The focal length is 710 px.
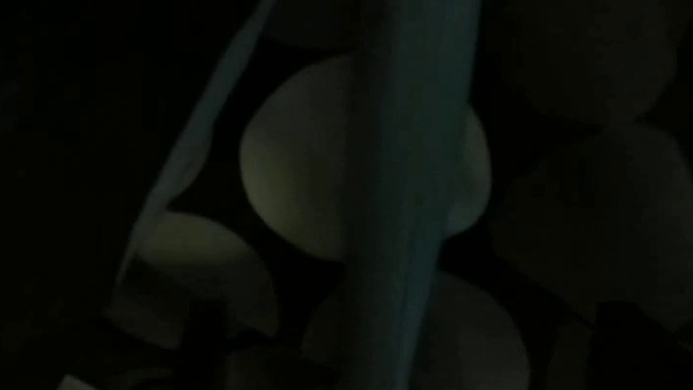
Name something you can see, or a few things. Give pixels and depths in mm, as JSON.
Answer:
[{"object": "grey-green handle", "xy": [408, 159], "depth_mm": 156}]

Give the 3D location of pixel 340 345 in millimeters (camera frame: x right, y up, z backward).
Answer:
(-2, -38, -179)

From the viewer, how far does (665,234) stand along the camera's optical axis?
180 millimetres

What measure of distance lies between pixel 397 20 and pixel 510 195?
0.167ft

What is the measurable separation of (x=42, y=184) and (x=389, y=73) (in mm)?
72

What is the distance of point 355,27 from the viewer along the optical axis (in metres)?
0.153

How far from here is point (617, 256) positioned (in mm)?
180

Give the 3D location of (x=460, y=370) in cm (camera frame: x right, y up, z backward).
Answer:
(3.0, -4.7, -19.2)

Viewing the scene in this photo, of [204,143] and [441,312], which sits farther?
[441,312]

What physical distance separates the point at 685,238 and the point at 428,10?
3.46 inches

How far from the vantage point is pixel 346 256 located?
0.169 metres

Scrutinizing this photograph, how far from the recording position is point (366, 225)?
163 mm

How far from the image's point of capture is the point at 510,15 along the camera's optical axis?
15.6 cm

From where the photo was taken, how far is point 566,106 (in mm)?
164

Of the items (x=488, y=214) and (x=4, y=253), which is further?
(x=488, y=214)

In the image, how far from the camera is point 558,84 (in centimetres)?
16.2

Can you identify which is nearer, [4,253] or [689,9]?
[4,253]

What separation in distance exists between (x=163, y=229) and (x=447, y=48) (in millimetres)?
73
